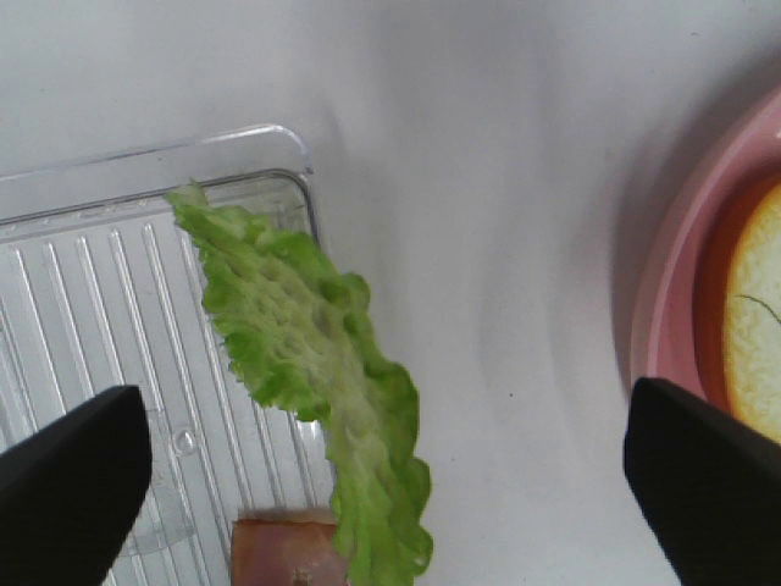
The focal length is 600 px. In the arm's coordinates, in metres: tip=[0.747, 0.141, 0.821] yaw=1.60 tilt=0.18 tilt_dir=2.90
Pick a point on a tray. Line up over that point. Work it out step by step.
Tray: pixel (101, 283)
Where the gripper would land: (387, 424)
Offset right in the picture: about -0.091 m
Offset up in the picture: about 0.008 m
Picture right, in the arm's axes = (cos(yaw), sin(yaw)) = (cos(1.60), sin(1.60)) = (-0.029, 1.000)
Picture up, in the arm's axes = (-sin(yaw), cos(yaw)) = (-1.000, -0.029)
Move = offset right * picture right + offset up * picture up = -0.091 * (-0.029, 1.000) + 0.008 * (-1.000, -0.029) = (-0.005, -0.091) m
New position = tip + move = (0.747, 0.141) + (-0.005, -0.091) = (0.742, 0.050) m
Length of the move = sqrt((-0.005)^2 + (-0.091)^2) = 0.091 m
Lined up already (within 0.02 m)? 0.091 >= 0.02, so no
